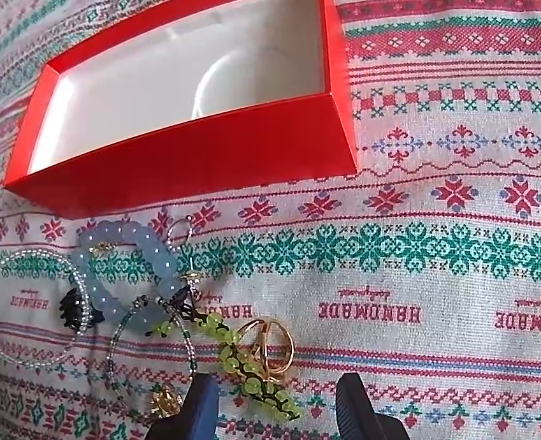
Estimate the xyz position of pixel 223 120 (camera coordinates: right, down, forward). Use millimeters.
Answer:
(-16, -34, 129)

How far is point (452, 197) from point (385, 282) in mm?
41

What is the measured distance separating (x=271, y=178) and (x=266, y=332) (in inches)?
2.55

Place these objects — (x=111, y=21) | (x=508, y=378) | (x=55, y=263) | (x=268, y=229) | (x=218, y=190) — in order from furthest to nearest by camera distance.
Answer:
(x=111, y=21) > (x=55, y=263) > (x=218, y=190) > (x=268, y=229) > (x=508, y=378)

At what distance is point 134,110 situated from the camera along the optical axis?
6.97 inches

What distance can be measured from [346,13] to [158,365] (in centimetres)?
20.1

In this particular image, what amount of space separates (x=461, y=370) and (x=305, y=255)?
7.2 cm

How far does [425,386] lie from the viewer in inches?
4.79

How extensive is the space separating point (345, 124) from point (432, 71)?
0.219ft

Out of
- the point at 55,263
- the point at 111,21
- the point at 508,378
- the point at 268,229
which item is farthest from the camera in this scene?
the point at 111,21

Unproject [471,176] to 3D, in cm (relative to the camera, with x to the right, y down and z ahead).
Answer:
(7.6, -1.9, 13.6)

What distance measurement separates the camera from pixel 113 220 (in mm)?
201

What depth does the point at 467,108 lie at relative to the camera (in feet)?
0.50

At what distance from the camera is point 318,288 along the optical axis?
0.14m

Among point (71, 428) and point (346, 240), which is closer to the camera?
point (346, 240)

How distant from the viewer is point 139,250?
0.607 feet

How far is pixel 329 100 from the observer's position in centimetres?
11.8

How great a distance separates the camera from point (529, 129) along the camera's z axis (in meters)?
0.14

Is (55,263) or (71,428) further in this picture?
(55,263)

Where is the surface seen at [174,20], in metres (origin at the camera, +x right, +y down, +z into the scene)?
(-0.049, -0.105, 0.181)

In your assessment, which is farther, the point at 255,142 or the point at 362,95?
the point at 362,95

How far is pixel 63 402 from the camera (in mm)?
171

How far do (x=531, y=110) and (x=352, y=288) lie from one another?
0.368 ft
